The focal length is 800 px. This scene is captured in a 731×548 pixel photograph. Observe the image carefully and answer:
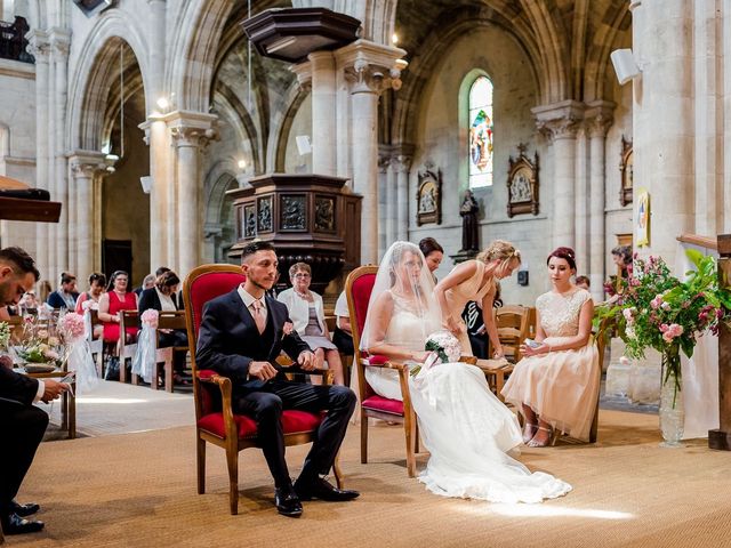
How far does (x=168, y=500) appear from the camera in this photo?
13.4ft

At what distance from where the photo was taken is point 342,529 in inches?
140

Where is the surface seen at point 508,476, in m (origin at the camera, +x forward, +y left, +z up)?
(4.21, -0.75, -1.07)

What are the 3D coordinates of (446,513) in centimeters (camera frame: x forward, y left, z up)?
(381, -38, -114)

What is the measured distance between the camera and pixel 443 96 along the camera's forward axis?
779 inches

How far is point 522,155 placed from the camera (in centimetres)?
1759

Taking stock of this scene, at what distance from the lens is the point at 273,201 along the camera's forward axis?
9.80m

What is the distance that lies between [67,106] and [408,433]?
18.2 metres

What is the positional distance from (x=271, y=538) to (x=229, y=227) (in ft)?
82.1

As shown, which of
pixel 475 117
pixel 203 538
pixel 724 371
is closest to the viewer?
pixel 203 538

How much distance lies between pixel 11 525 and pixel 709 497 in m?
3.35

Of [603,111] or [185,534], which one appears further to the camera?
[603,111]

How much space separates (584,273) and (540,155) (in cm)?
281

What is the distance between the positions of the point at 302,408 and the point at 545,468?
5.37ft

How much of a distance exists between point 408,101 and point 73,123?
332 inches

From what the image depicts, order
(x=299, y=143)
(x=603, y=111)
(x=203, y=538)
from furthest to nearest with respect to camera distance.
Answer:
(x=603, y=111)
(x=299, y=143)
(x=203, y=538)

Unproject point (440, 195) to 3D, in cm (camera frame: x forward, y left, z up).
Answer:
(1962, -184, 192)

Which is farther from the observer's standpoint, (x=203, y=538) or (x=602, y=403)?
(x=602, y=403)

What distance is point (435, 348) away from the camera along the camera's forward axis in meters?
4.73

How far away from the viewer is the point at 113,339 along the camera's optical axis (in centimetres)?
1076

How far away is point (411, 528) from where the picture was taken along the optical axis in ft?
11.7

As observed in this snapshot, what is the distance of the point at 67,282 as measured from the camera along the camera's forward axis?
11102 millimetres

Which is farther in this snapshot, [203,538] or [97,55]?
[97,55]
